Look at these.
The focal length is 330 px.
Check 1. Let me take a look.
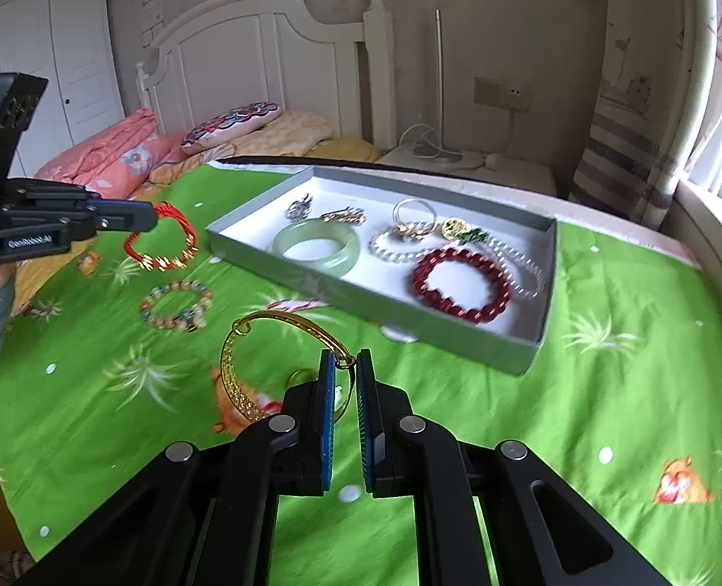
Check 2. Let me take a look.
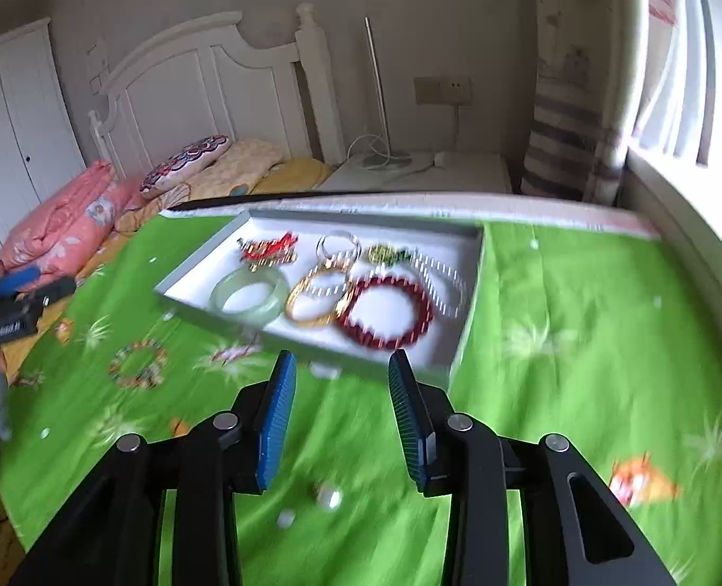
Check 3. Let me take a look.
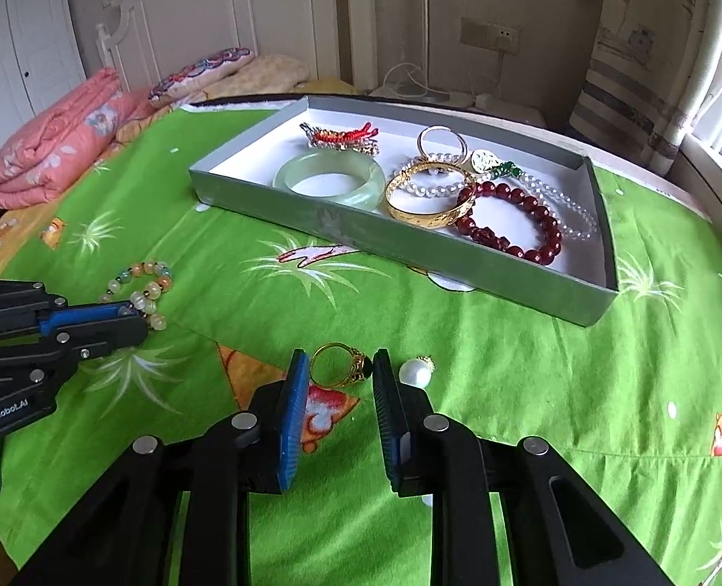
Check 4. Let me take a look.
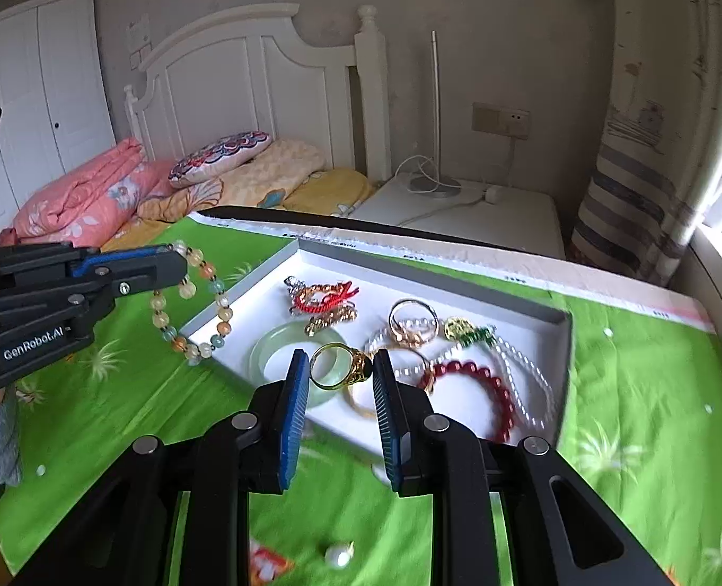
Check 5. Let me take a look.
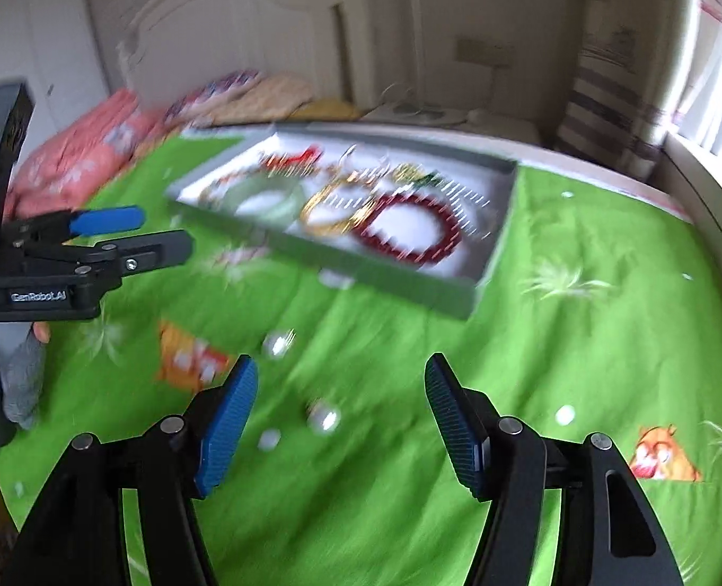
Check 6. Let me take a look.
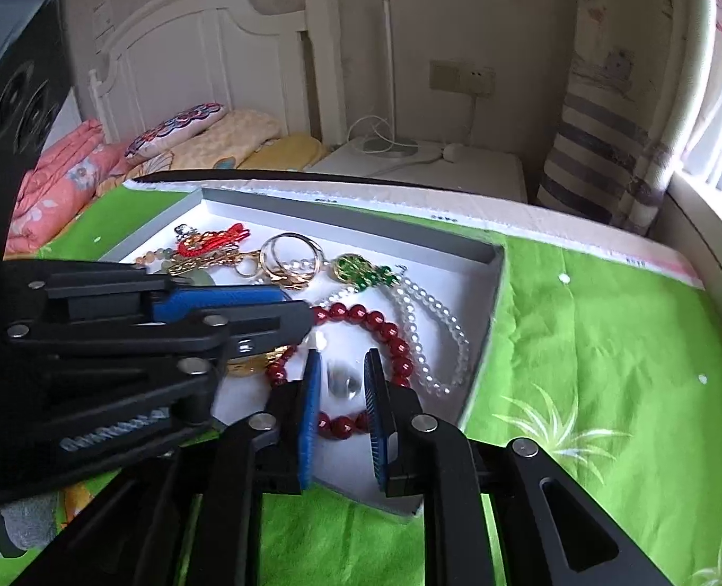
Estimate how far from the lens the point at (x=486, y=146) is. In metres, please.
0.82 m
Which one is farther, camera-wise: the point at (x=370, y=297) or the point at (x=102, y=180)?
the point at (x=102, y=180)
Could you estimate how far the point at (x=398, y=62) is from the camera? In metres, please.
0.75 m
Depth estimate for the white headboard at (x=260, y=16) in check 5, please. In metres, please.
0.82 m
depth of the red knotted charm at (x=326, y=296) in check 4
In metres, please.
0.29 m
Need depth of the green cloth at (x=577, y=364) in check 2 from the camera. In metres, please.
0.19 m
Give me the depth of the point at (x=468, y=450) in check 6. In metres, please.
0.07 m
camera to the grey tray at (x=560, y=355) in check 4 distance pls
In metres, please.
0.22 m
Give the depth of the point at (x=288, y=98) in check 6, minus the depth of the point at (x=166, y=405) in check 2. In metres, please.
0.68 m
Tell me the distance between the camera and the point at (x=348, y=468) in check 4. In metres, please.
0.19 m
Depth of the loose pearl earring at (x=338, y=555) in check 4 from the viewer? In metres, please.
0.14 m
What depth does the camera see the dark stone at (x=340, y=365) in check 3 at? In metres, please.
0.15 m
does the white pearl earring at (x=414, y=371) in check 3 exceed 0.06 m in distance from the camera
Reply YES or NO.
YES
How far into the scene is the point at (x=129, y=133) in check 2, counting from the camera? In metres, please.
1.23 m
